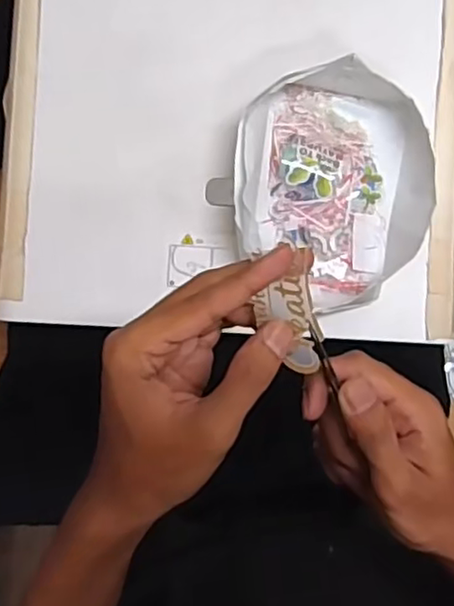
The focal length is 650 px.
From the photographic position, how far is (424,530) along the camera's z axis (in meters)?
0.346

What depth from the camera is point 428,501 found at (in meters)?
0.339

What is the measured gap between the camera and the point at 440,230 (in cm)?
56.3

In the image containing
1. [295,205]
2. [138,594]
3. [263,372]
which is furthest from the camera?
[295,205]

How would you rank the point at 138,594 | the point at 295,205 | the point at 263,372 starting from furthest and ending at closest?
the point at 295,205
the point at 138,594
the point at 263,372

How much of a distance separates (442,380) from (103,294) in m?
0.359

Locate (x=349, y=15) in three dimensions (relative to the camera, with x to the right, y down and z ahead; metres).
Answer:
(0.108, -0.253, 0.568)

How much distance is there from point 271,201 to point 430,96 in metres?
0.169

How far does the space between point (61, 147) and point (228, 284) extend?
32.3 cm

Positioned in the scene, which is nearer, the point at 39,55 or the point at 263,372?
the point at 263,372

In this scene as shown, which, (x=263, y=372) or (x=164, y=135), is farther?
(x=164, y=135)

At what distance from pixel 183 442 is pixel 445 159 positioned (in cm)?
38.6

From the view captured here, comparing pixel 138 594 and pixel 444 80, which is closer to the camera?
pixel 138 594

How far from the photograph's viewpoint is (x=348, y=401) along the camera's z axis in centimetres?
32.9

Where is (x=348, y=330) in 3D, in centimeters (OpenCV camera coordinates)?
(10.5, 2.4, 55.5)

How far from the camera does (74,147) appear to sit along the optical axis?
566mm

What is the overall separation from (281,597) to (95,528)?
14.8cm

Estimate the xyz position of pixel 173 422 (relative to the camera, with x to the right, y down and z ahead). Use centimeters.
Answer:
(-2.5, 5.6, 30.8)

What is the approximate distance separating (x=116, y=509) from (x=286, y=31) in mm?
434

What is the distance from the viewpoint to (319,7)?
57.0 centimetres

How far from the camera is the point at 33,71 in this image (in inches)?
22.35

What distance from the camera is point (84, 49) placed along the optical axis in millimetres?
565

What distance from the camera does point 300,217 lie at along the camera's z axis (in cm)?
55.0
